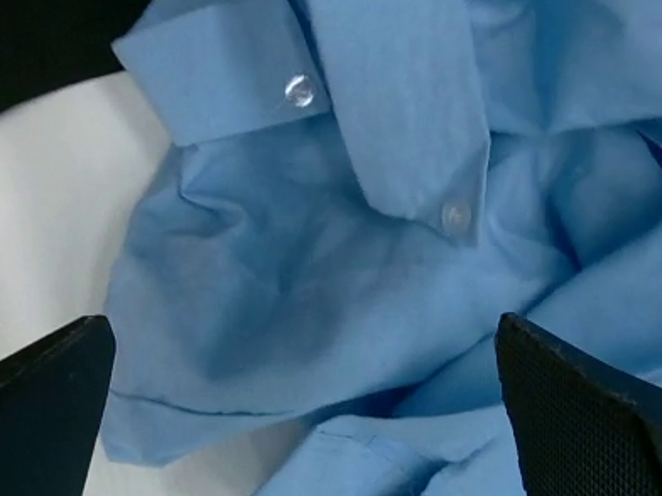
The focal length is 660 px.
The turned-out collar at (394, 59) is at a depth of 20.0 centimeters.
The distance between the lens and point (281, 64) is 24.7 centimeters.
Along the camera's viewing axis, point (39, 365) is 11.0 centimeters out.
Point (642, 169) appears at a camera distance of 24.5 centimeters.
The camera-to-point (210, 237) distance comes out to 23.9 centimeters.
